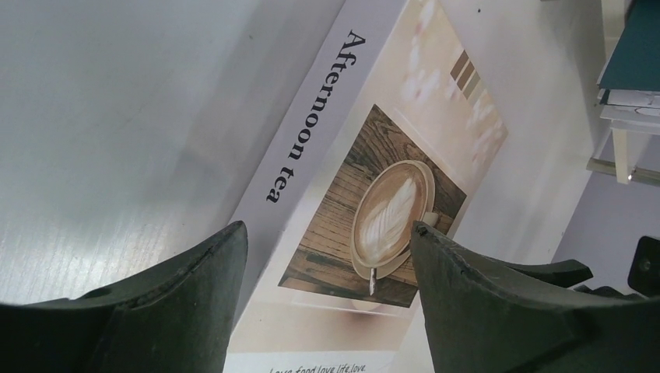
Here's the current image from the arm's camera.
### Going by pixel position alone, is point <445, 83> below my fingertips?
No

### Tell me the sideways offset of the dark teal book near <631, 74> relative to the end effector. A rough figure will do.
Right 24 centimetres

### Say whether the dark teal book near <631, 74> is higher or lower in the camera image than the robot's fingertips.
Higher

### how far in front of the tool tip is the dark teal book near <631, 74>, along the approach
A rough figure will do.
About 15 centimetres

